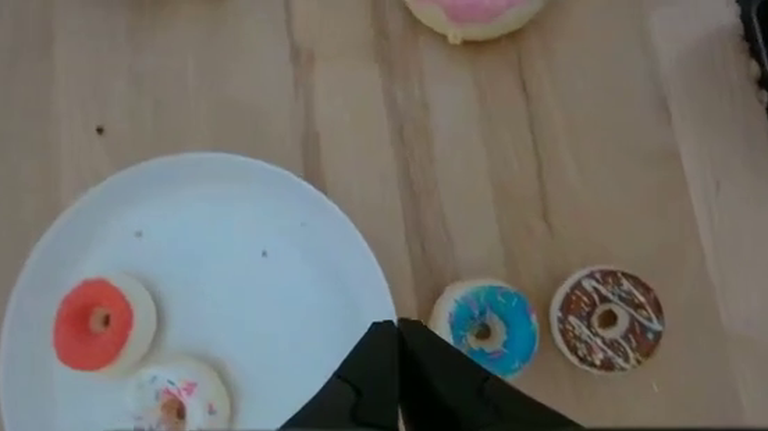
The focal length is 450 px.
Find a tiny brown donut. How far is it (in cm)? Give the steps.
Location: (605, 310)
Edge pixels: (551, 320), (664, 320)
Apparent span = 664 − 551 = 113 px
True span ≈ 4.7 cm
Distance from the camera = focal length × true span / apparent span = 450 × 4.7 / 113 = 18.7 cm
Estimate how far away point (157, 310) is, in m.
0.23
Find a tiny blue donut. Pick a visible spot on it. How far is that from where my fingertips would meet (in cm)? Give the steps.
Where the fingertips would meet: pixel (390, 330), depth ≈ 11.0 cm
Tiny blue donut: pixel (482, 319), depth ≈ 20.5 cm
Forward = object depth − fingertip depth = 20.5 − 11.0 = 9.5 cm
Right of the fingertips ≈ 5.1 cm
Down from the fingertips ≈ 1.1 cm
Total distance = √(forward² + right² + down²) = √(9.5² + 5.1² + 1.1²) = 10.8 cm
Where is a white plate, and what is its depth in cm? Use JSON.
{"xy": [248, 255], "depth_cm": 22.9}
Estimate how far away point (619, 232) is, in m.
0.22
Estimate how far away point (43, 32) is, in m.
0.26
